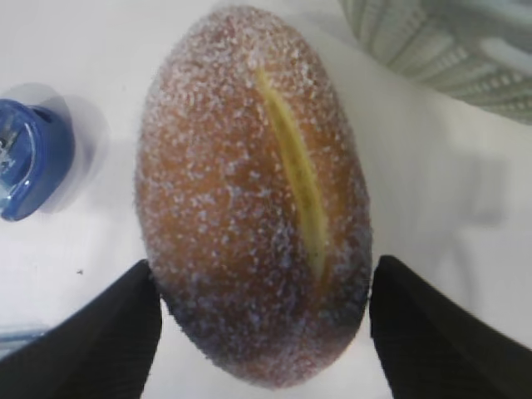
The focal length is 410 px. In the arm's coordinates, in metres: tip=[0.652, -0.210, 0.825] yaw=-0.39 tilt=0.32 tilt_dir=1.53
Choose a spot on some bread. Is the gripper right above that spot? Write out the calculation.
Bread: pixel (250, 191)
Spot straight below the gripper: (263, 268)
Error right in the picture ≈ 0.000 m
Error up in the picture ≈ 0.027 m
Picture right, in the arm's axes = (cos(yaw), sin(yaw)) = (cos(-0.39), sin(-0.39)) = (0.925, -0.380)
Picture up, in the arm's axes = (-sin(yaw), cos(yaw)) = (0.380, 0.925)
Move = error right × picture right + error up × picture up = 0.000 × (0.925, -0.380) + 0.027 × (0.380, 0.925) = (0.010, 0.025) m
Goal = tip + move = (0.652, -0.210) + (0.010, 0.025) = (0.662, -0.185) m
Distance to move = √(0.010² + 0.025²) = 0.027 m
Lined up (within 0.02 m)? 0.027 ≥ 0.02, so no
